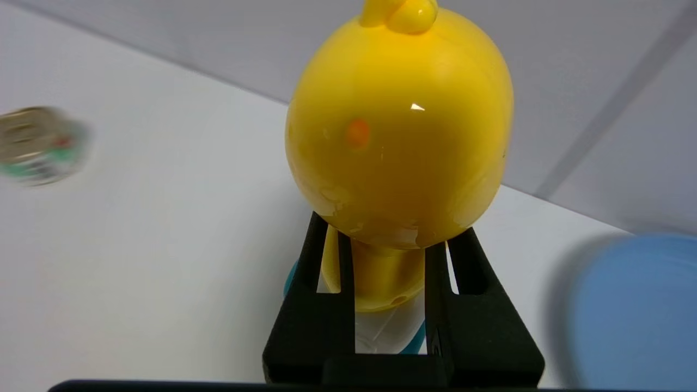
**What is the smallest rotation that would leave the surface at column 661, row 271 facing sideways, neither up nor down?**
66 deg

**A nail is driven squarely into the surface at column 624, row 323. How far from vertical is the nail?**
4 deg

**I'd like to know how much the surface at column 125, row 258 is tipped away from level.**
0 deg

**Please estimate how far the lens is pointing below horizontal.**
54 deg

